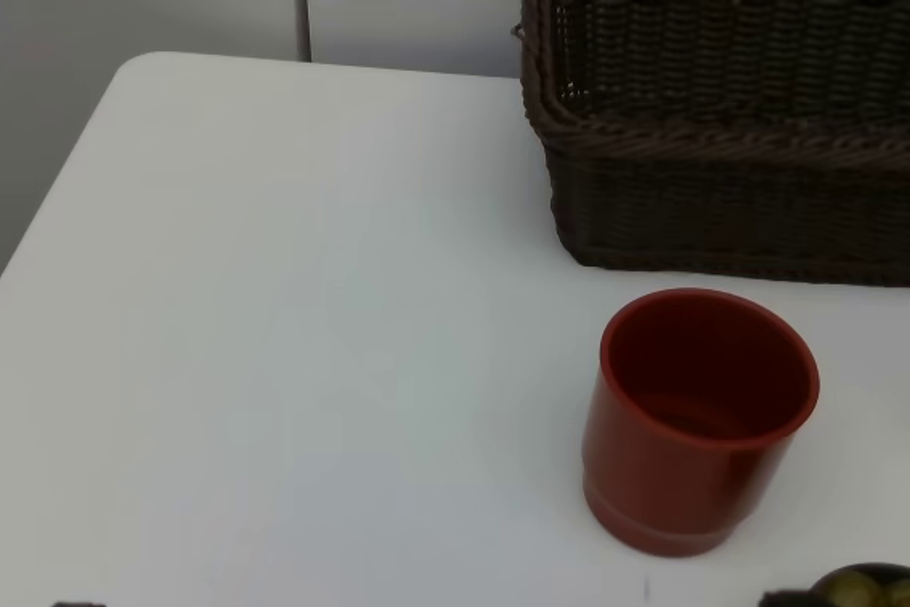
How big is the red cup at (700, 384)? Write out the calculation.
Real span ≈ 10.9 cm
Edge pixels: (611, 532), (750, 302)
Span in pixels = √((750 − 611)² + (532 − 302)²) = 269 px
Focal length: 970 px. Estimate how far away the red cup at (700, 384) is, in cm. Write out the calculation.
Distance from the camera = focal length × real span ÷ span in pixels = 970 × 10.9 ÷ 269 = 39.3 cm
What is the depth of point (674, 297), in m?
0.392
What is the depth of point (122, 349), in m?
0.473
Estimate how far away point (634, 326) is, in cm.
39.1
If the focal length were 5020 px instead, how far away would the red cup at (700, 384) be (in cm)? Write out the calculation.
Distance from the camera = focal length × real span ÷ span in pixels = 5020 × 10.9 ÷ 269 = 203.4 cm
